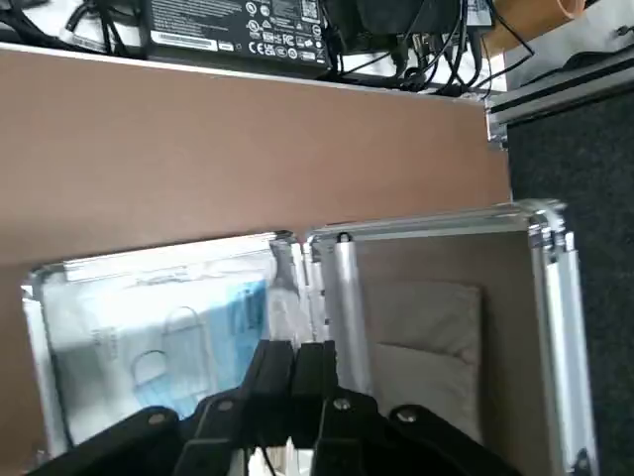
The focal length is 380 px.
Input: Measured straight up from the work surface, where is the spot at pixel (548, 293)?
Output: 11.0 inches.
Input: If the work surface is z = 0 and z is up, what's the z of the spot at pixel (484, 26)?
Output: 1.8 inches.
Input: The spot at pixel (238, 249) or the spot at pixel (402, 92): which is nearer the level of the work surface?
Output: The spot at pixel (402, 92).
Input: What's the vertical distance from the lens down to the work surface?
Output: 14.1 inches.
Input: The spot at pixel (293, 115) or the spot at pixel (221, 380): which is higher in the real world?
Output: The spot at pixel (221, 380).
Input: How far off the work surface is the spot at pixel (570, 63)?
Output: 4.5 inches.
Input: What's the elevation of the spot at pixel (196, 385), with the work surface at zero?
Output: 3.7 inches.
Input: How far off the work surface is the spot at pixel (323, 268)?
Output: 4.9 inches.
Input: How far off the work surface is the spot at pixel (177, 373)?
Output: 3.7 inches.
